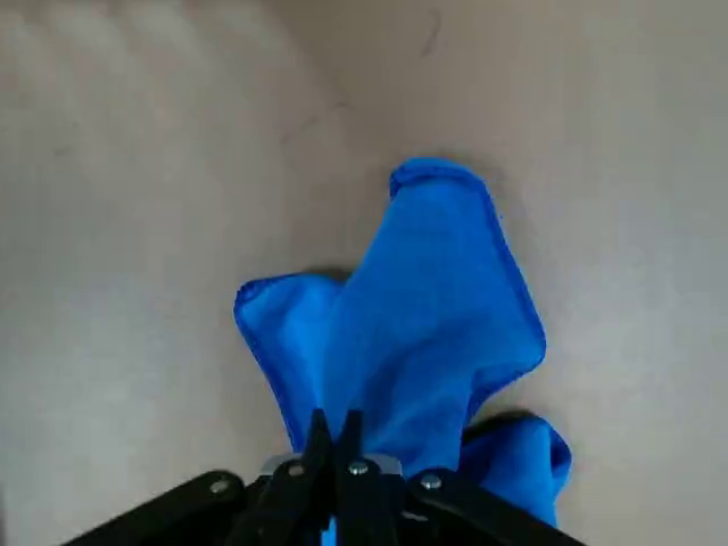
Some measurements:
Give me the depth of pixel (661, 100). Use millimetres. 224
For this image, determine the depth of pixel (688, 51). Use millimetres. 222
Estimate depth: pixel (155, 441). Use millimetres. 236
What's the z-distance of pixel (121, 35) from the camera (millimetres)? 221
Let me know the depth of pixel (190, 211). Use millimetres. 227
